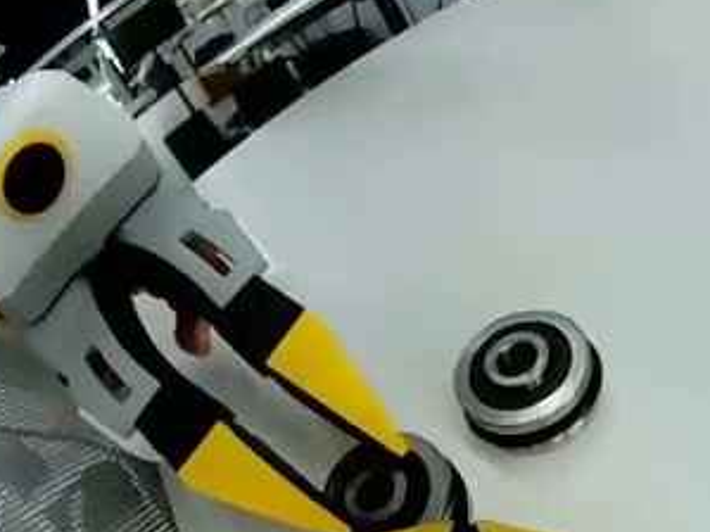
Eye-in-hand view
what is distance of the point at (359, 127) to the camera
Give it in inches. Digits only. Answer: 16.5
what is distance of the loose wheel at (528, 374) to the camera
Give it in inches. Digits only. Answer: 5.2
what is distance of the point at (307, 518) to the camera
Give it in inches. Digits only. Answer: 5.1
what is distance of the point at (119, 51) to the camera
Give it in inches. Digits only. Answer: 117.7
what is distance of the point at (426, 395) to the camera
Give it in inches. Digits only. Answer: 6.8
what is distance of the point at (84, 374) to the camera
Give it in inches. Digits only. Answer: 5.8
